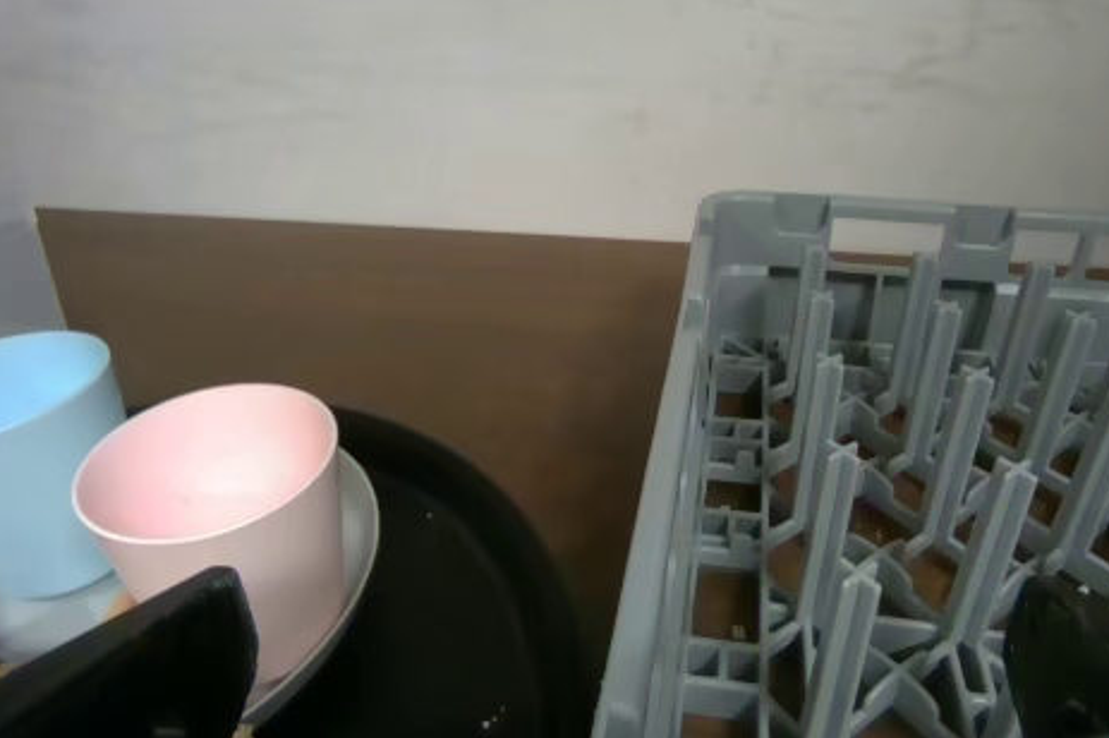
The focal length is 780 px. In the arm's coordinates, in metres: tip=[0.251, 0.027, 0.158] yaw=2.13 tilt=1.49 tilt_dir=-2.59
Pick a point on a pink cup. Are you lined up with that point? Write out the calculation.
Pink cup: at (207, 482)
Spot straight below the gripper: below the picture
Error right in the picture ≈ -0.148 m
Error up in the picture ≈ 0.147 m
Picture right, in the arm's axes = (cos(yaw), sin(yaw)) = (cos(2.13), sin(2.13)) = (-0.531, 0.848)
Picture up, in the arm's axes = (-sin(yaw), cos(yaw)) = (-0.848, -0.531)
Move = error right · picture right + error up · picture up = -0.148 · (-0.531, 0.848) + 0.147 · (-0.848, -0.531) = (-0.046, -0.204) m
Target = tip + move = (0.251, 0.027) + (-0.046, -0.204) = (0.205, -0.177) m
Distance to move = √((-0.046)² + (-0.204)²) = 0.209 m
Lined up (within 0.02 m)? 0.209 ≥ 0.02, so no
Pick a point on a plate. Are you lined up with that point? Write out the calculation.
Plate: at (37, 626)
Spot straight below the gripper: below the picture
Error right in the picture ≈ -0.221 m
Error up in the picture ≈ 0.133 m
Picture right, in the arm's axes = (cos(yaw), sin(yaw)) = (cos(2.13), sin(2.13)) = (-0.531, 0.848)
Picture up, in the arm's axes = (-sin(yaw), cos(yaw)) = (-0.848, -0.531)
Move = error right · picture right + error up · picture up = -0.221 · (-0.531, 0.848) + 0.133 · (-0.848, -0.531) = (0.005, -0.258) m
Target = tip + move = (0.251, 0.027) + (0.005, -0.258) = (0.256, -0.231) m
Distance to move = √(0.005² + (-0.258)²) = 0.258 m
Lined up (within 0.02 m)? 0.258 ≥ 0.02, so no
